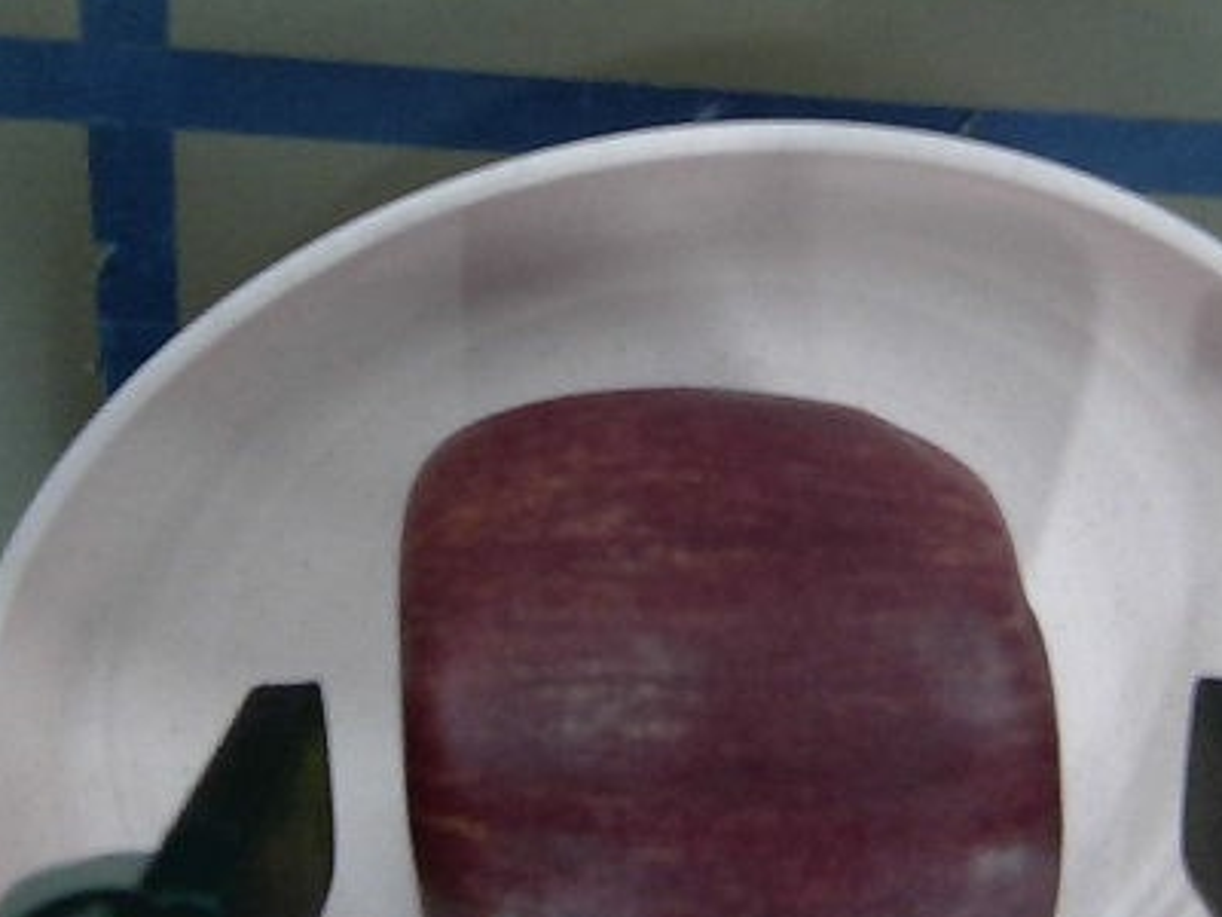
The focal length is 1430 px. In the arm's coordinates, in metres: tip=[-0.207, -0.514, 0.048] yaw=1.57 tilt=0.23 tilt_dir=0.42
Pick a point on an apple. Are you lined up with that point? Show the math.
Apple: at (731, 756)
Spot straight below the gripper: (754, 718)
Offset right in the image ≈ -0.006 m
Offset up in the image ≈ 0.018 m (as if seen from straight overhead; perspective puts the point's pixel below the landing spot)
Image right, in the arm's axes = (cos(yaw), sin(yaw)) = (cos(1.57), sin(1.57)) = (0.001, 1.000)
Image up, in the arm's axes = (-sin(yaw), cos(yaw)) = (-1.000, 0.001)
Move = offset right * image right + offset up * image up = -0.006 * (0.001, 1.000) + 0.018 * (-1.000, 0.001) = (-0.018, -0.006) m
New position = tip + move = (-0.207, -0.514) + (-0.018, -0.006) = (-0.225, -0.520) m
Distance to move = sqrt((-0.018)^2 + (-0.006)^2) = 0.019 m
Lined up (within 0.02 m)? 0.019 < 0.02, so yes
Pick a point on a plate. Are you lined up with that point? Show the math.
Plate: at (1199, 469)
Spot straight below the gripper: (754, 718)
Offset right in the image ≈ 0.066 m
Offset up in the image ≈ 0.008 m
Image right, in the arm's axes = (cos(yaw), sin(yaw)) = (cos(1.57), sin(1.57)) = (0.001, 1.000)
Image up, in the arm's axes = (-sin(yaw), cos(yaw)) = (-1.000, 0.001)
Move = offset right * image right + offset up * image up = 0.066 * (0.001, 1.000) + 0.008 * (-1.000, 0.001) = (-0.008, 0.066) m
New position = tip + move = (-0.207, -0.514) + (-0.008, 0.066) = (-0.215, -0.448) m
Distance to move = sqrt((-0.008)^2 + 0.066^2) = 0.066 m
Lined up (within 0.02 m)? 0.066 >= 0.02, so no
